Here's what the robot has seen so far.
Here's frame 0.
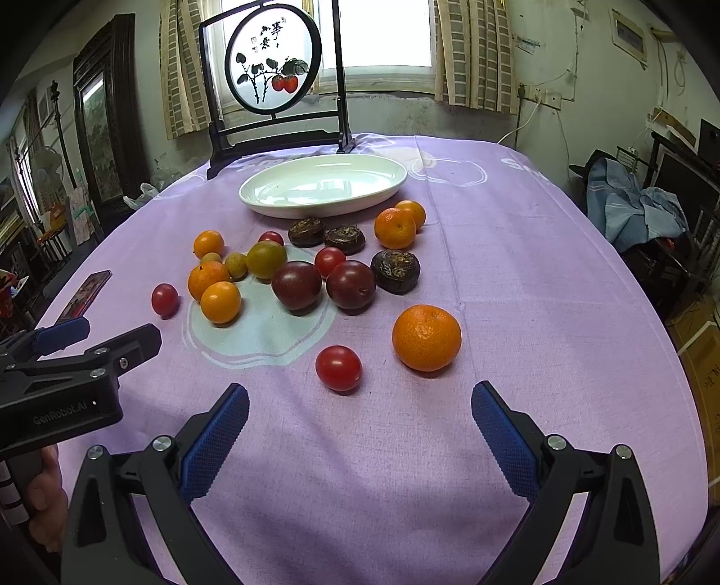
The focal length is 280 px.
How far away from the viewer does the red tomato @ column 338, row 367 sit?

6.5 inches

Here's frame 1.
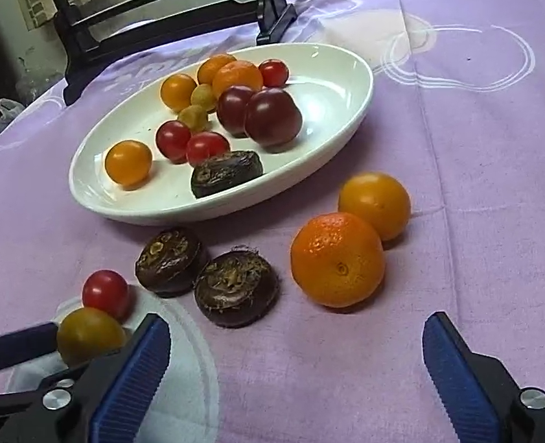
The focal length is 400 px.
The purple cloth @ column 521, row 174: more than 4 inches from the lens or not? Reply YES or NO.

YES

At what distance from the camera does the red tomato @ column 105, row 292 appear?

8.2 inches

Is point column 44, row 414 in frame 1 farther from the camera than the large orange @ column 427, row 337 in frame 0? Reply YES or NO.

NO

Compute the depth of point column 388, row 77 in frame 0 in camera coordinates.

34.5 inches

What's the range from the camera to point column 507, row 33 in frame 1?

12.8 inches

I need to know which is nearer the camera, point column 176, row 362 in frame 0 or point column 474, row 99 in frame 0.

point column 176, row 362 in frame 0

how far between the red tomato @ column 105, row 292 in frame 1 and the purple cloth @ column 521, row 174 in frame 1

9.9 inches

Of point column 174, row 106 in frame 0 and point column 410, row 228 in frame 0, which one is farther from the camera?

point column 174, row 106 in frame 0

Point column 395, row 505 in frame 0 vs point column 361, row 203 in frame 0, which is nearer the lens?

point column 395, row 505 in frame 0

